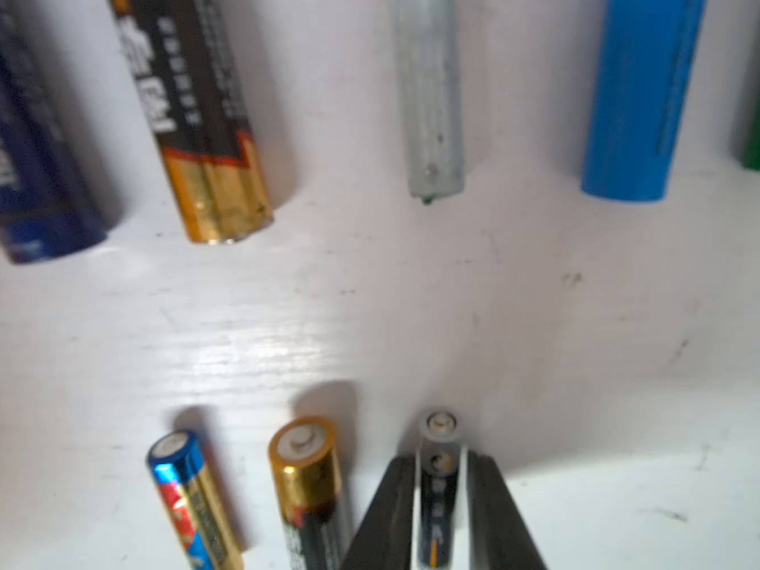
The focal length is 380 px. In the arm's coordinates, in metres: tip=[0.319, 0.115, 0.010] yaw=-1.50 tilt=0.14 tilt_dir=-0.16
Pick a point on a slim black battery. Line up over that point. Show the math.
Slim black battery: pixel (439, 512)
Where the gripper would land: (437, 477)
Gap right in the image ≈ 0.000 m
Gap up in the image ≈ 0.000 m
Image right, in the arm's axes = (cos(yaw), sin(yaw)) = (cos(-1.50), sin(-1.50)) = (0.071, -0.997)
Image up, in the arm's axes = (-sin(yaw), cos(yaw)) = (0.997, 0.071)
Move = gap right * image right + gap up * image up = 0.000 * (0.071, -0.997) + 0.000 * (0.997, 0.071) = (0.000, 0.000) m
Target = tip + move = (0.319, 0.115) + (0.000, 0.000) = (0.319, 0.115) m
Distance to move = sqrt(0.000^2 + 0.000^2) = 0.000 m
Lined up to begin with (within 0.02 m)? 0.000 < 0.02, so yes
